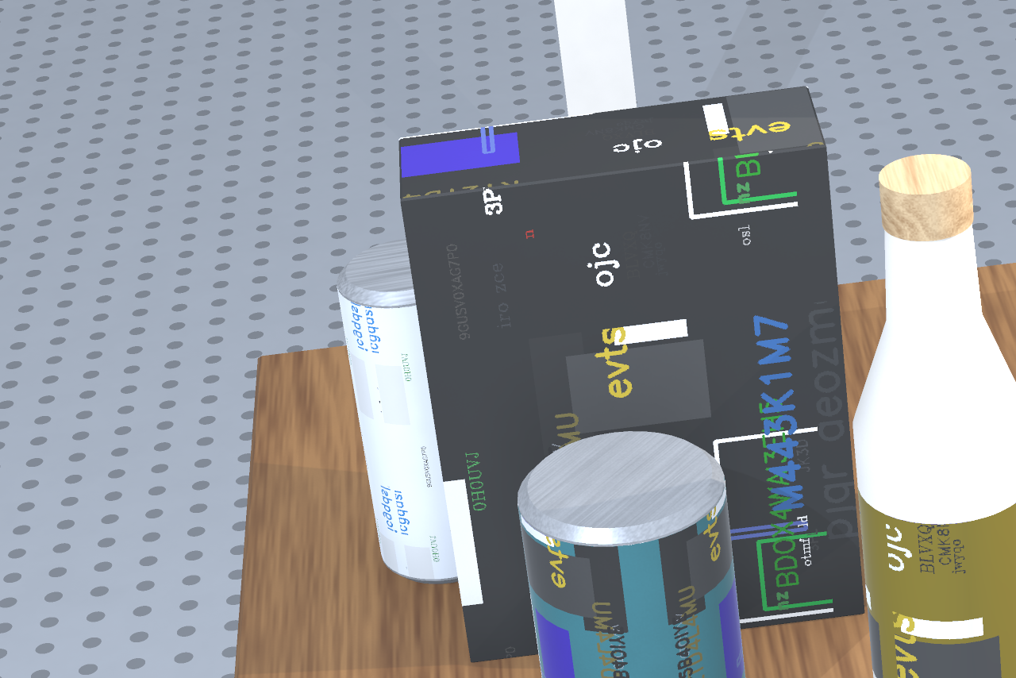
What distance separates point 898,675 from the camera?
3.662ft

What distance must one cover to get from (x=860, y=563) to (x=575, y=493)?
15.1 centimetres

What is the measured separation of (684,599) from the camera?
44.23 inches

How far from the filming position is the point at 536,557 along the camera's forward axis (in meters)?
1.13

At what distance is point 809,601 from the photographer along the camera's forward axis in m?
1.24

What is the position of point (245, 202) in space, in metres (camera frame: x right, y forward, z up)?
(-0.276, 3.371, 0.144)

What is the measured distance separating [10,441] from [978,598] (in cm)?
198.4

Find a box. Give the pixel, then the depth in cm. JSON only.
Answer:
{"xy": [638, 331], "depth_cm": 117.8}

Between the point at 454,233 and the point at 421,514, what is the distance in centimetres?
16.3

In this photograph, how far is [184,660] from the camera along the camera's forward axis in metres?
2.61

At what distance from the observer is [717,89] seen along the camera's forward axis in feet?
11.41

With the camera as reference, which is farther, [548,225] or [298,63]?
[298,63]

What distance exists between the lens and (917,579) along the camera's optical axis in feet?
3.58

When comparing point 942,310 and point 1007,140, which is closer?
point 942,310

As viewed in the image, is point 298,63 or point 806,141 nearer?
point 806,141

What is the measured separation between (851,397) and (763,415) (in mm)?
200

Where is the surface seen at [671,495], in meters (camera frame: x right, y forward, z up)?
(0.057, 1.123, -0.055)

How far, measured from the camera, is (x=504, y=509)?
1.21 meters
